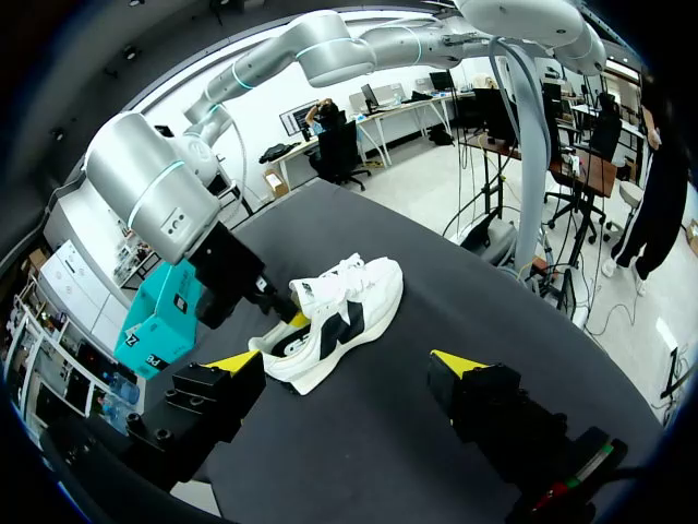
(1) What's the distance between the point at (524, 287) and the point at (314, 251)? Report lengths in metres.
Solution: It's about 0.510 m.
(2) How long would a straight line from the point at (224, 142) to the point at (274, 212) be? Report lengths in metres.
Solution: I get 2.397 m.
(3) Can you tell me which is farther away, the point at (329, 454) or the point at (524, 287)?
Solution: The point at (524, 287), I'd say.
(4) From where this photo was taken, how far away is the point at (314, 251)? Report lengths in metres.
Solution: Close to 0.623 m.
(5) How far is the point at (467, 319) from where the picture was taken? Report lengths in metres.
Solution: It's about 0.328 m away.
(6) Find the distance between the point at (397, 197) and the point at (329, 454). Report lengths in metres.
Solution: It's about 2.289 m.
(7) Depth to the point at (224, 142), please. Report lengths in metres.
Solution: Approximately 2.418 m.
